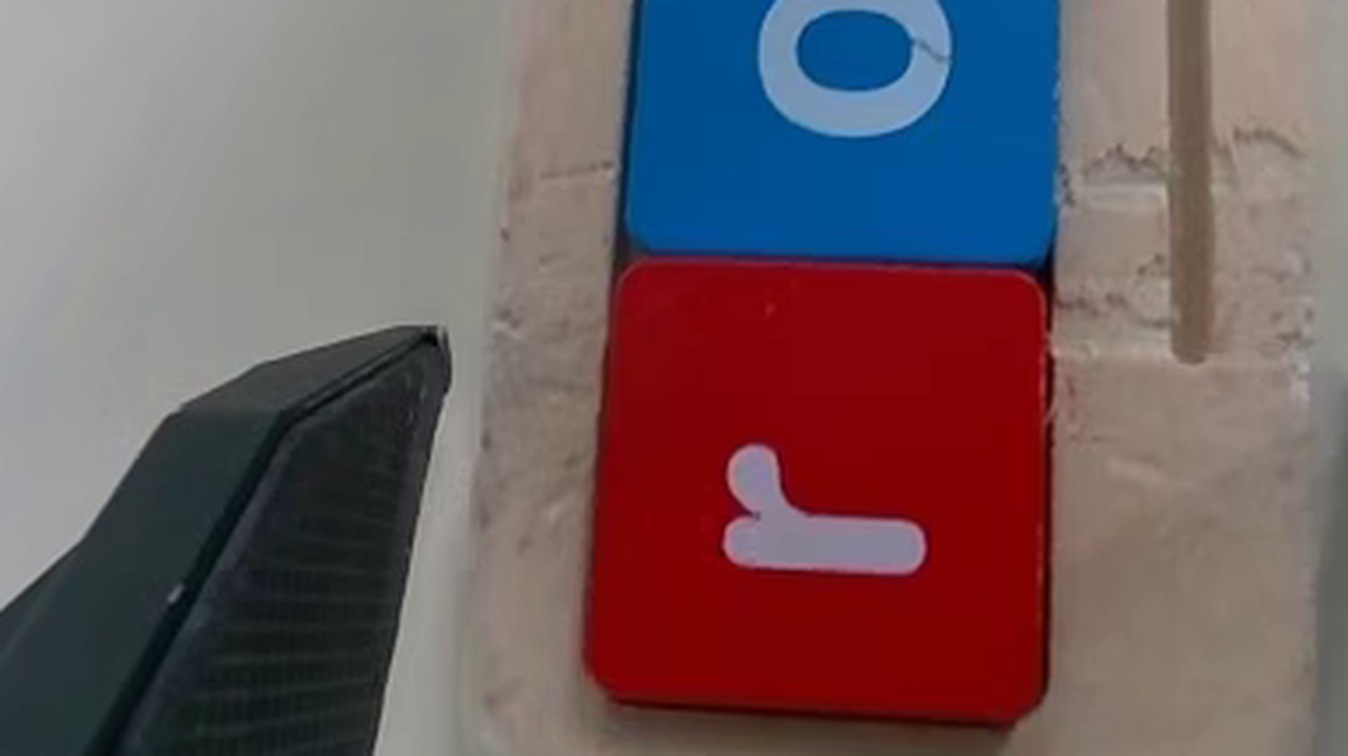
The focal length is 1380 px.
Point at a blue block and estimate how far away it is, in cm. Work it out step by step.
Pixel: (849, 64)
Opposite edges: (640, 61), (1057, 69)
Span in the image = sqrt((1057 - 640)**2 + (69 - 61)**2) = 417 px
Real span ~ 3.1 cm
Depth = focal length * real span / span in the image = 1380 * 3.1 / 417 = 10.3 cm
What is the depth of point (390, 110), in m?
0.118
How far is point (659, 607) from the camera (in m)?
0.093
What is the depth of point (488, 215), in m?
0.114
